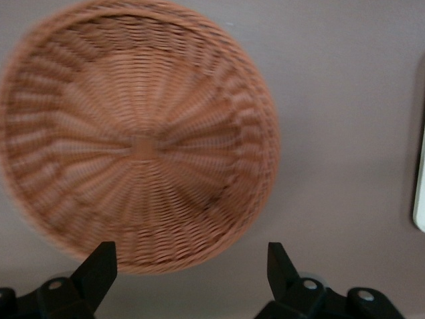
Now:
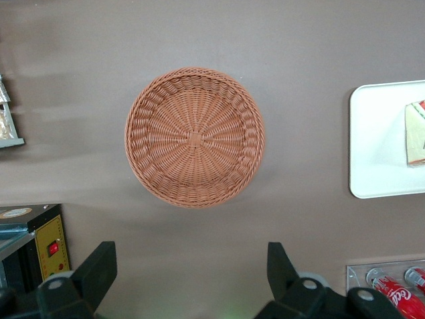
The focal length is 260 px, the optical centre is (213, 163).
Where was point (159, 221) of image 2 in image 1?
hidden
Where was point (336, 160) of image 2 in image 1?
[393, 173]
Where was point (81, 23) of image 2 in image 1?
out of view
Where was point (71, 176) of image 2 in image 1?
out of view
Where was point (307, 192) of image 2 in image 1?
[342, 225]
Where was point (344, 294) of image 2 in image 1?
on the gripper
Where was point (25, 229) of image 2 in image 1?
out of view
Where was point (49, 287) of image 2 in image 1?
on the gripper
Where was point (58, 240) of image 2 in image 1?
out of view
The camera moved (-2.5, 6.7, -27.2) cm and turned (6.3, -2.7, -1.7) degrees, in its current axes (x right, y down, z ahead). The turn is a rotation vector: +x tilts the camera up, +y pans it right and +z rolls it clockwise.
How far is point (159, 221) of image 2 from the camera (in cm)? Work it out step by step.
Match in image 1: hidden, so can't triangulate
Depth ≈ 63.0 cm
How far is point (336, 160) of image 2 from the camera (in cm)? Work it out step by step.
Match in image 1: (393, 173)
Lens distortion: small
Without the rotation = (393, 173) rotated by (-6.3, 2.7, 1.7) degrees = (413, 209)
Shift in x = 413 - 336 = 77 px
Pixels from centre = 413 - 213 = 200 px
Depth = (focal length * move right - pixels from centre * move ahead) / shift = (260 * (-2.5) - 200 * (-27.2)) / 77 = (-650 - (-5440)) / 77 = 4790 / 77 = 62.2 cm
